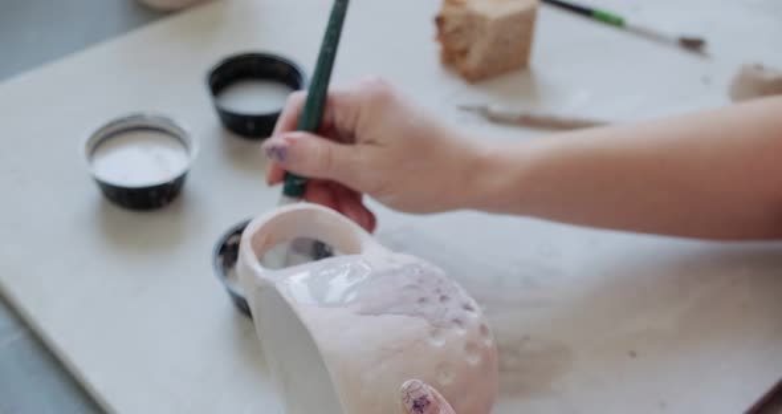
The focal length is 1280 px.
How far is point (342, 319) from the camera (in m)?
0.638
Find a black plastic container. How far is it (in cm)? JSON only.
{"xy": [151, 186], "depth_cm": 81.4}
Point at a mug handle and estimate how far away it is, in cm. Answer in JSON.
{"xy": [302, 228], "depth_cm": 70.8}
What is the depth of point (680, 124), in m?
0.808
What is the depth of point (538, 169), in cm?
80.2
